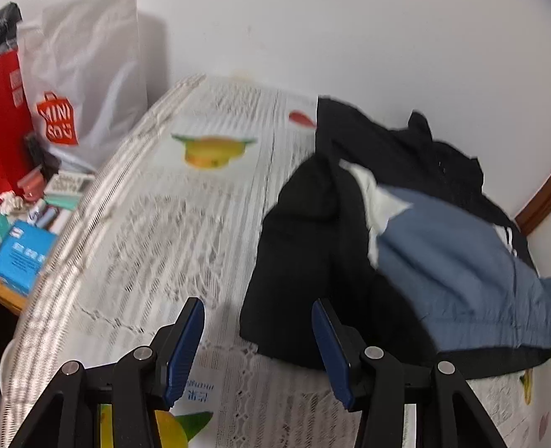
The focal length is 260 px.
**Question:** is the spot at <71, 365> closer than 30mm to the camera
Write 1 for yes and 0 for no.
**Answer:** 0

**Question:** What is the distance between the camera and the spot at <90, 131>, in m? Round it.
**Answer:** The spot at <90, 131> sits about 0.31m away.

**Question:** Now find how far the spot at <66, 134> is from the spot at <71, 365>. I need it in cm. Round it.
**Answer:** Around 41cm.

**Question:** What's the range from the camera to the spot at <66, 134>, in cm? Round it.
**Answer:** Looks like 29cm.

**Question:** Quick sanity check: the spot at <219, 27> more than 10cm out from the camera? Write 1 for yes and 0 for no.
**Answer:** 1

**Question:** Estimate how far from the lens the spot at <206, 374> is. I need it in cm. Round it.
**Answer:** Its depth is about 12cm.

